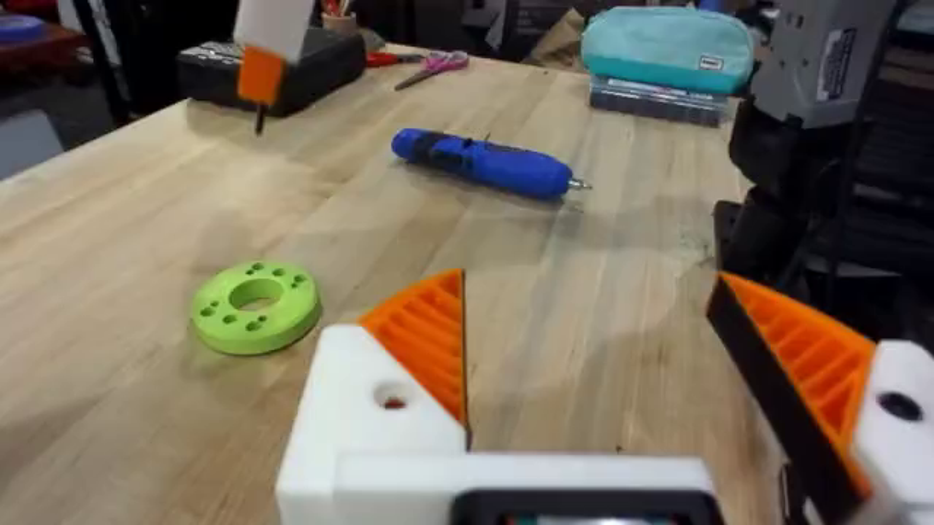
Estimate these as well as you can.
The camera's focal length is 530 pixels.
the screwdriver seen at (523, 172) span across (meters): 0.041
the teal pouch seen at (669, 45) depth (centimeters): 73.8
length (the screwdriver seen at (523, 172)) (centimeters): 22.8
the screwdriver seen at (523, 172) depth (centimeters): 54.6
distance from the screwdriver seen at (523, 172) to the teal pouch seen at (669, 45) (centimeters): 36.3
